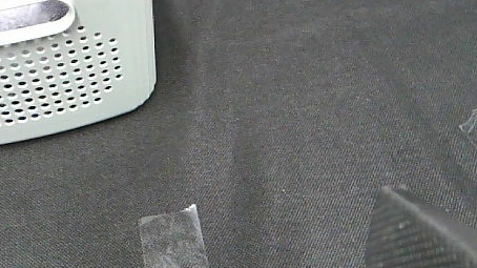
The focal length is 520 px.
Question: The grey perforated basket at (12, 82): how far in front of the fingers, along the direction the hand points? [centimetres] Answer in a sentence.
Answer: The gripper's remaining advance to be level with the grey perforated basket at (12, 82) is 26.6 cm.

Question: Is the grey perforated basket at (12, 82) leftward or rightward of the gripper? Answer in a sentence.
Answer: Measured against the claw, the grey perforated basket at (12, 82) lies left.

